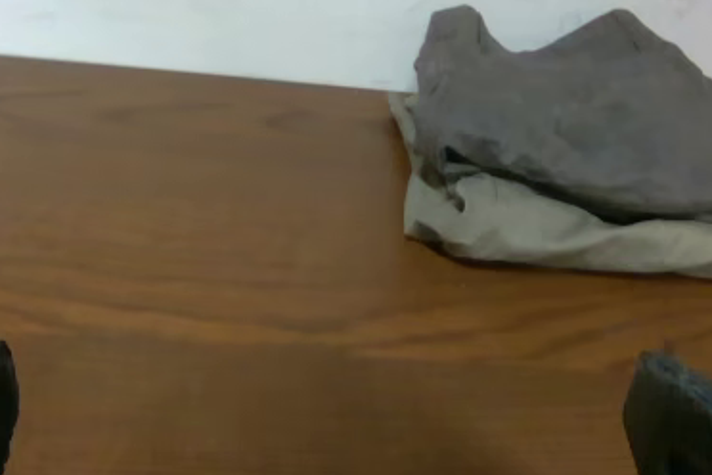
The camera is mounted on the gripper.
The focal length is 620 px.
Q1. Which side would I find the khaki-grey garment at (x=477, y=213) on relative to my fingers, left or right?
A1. right

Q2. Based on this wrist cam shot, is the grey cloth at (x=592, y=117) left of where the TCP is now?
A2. no

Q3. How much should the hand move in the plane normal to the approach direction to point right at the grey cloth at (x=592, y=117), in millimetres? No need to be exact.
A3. right: 192 mm, down: 80 mm

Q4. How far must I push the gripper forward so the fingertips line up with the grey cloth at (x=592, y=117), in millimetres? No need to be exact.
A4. 350 mm

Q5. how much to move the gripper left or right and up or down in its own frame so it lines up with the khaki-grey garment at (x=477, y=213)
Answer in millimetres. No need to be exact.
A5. right: 89 mm, down: 102 mm

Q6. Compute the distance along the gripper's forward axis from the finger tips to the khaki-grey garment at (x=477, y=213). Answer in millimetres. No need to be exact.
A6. 247 mm

